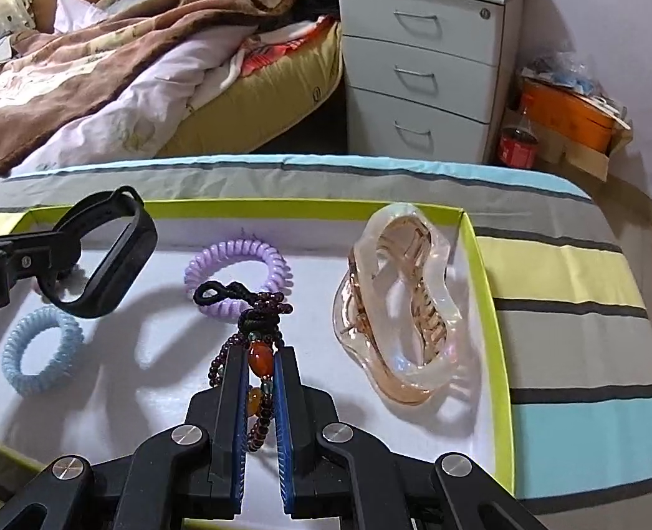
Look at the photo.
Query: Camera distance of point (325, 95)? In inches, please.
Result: About 34.9 inches
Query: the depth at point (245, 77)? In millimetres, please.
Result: About 721 millimetres
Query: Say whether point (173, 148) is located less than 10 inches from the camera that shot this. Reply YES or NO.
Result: NO
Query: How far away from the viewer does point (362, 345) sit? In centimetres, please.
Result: About 15.7 centimetres
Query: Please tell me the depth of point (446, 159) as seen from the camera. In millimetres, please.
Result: About 906 millimetres
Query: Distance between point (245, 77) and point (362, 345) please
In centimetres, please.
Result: About 72.8 centimetres
